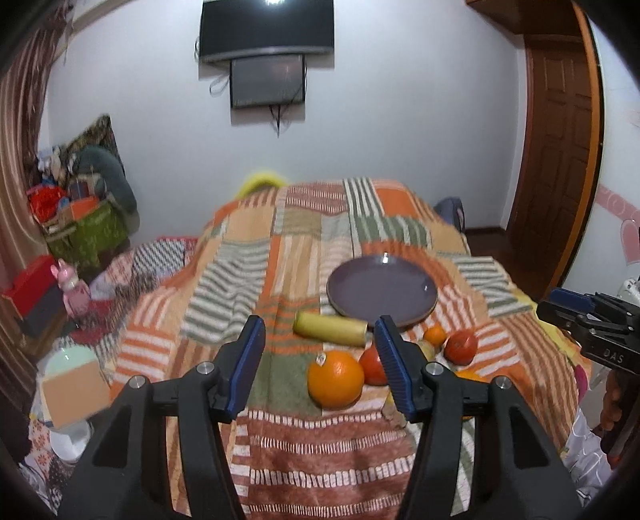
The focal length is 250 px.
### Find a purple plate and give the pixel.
<382, 290>

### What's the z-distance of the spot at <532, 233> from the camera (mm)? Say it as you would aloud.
One thousand five hundred thirty-eight millimetres.

